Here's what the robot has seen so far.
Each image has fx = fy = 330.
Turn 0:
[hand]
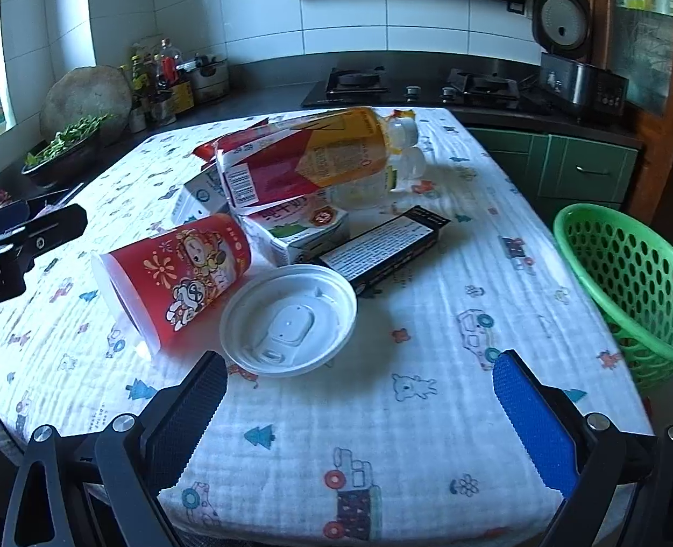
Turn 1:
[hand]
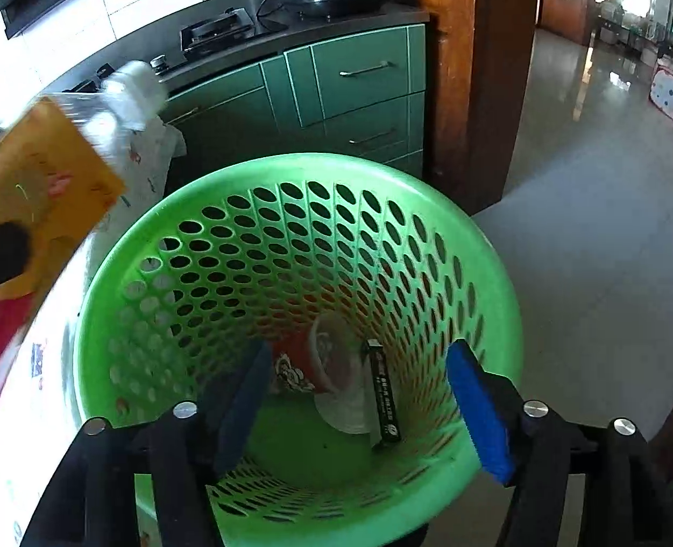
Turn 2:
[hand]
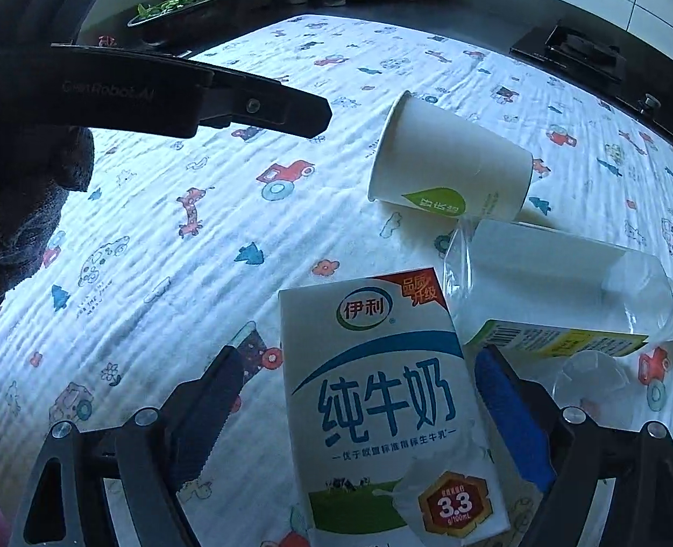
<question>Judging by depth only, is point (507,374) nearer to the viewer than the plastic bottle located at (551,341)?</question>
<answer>Yes.</answer>
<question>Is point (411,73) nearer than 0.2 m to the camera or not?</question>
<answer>No.</answer>
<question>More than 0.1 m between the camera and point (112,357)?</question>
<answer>Yes.</answer>
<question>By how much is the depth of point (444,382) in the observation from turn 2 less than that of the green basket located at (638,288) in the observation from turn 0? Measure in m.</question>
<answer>0.24</answer>
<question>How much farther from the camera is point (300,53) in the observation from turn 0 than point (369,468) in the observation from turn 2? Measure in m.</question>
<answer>1.00</answer>
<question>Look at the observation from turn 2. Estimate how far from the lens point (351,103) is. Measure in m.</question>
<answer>0.28</answer>
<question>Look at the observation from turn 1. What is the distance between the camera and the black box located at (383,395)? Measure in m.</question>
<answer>0.32</answer>
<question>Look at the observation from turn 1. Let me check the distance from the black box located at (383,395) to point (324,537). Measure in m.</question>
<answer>0.23</answer>
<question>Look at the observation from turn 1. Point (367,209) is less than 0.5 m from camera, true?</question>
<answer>Yes.</answer>
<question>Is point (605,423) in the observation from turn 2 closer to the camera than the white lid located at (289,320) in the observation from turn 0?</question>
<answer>Yes.</answer>
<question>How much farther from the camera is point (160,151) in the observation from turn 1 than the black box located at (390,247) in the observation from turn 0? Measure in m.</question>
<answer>0.22</answer>
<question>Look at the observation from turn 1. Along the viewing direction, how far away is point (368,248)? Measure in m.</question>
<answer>0.29</answer>
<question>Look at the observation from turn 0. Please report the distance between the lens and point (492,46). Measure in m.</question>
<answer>0.98</answer>
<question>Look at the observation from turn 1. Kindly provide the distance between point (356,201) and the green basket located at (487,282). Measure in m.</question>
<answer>0.13</answer>
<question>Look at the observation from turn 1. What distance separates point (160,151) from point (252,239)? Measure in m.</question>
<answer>0.35</answer>
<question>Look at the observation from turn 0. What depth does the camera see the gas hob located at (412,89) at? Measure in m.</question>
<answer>0.82</answer>
